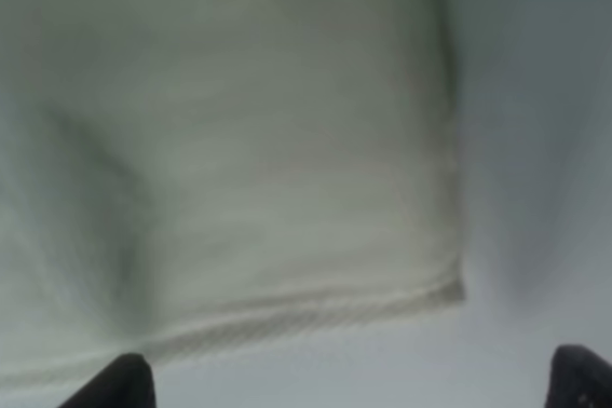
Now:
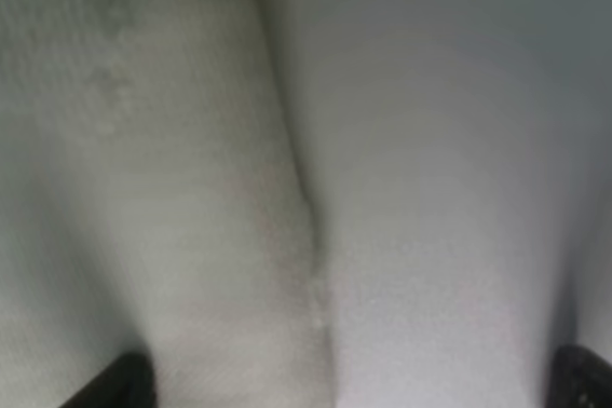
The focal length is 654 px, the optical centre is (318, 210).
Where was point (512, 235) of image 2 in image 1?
[608, 90]
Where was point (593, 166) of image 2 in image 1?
out of view
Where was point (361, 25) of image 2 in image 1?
out of view
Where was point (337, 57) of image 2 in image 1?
out of view
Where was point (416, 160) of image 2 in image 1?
[525, 19]
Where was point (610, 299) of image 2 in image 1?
out of view
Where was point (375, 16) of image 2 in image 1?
out of view
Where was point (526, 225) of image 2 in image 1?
out of view
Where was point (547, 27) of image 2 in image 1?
out of view
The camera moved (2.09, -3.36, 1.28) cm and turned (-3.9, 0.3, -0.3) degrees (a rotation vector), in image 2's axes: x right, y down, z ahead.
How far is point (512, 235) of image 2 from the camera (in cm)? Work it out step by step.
In image 1: (608, 90)
Lens distortion: small
Corrected for the turn = (608, 90) rotated by (3.9, -0.3, 0.3) degrees = (609, 45)
Disparity in y = 45 - 235 = -190 px
Pixels from centre = 45 - 210 = -165 px
Depth = (focal length · move down - pixels from centre · move ahead) / disparity = (654 · (-3.36) - (-165) · 1.28) / (-190) = (-2197.44 - (-211.2)) / (-190) = -1986.24 / (-190) = 10.5 cm
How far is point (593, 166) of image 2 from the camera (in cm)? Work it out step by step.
In image 1: out of view, so can't triangulate
Estimated depth ≈ 10.1 cm
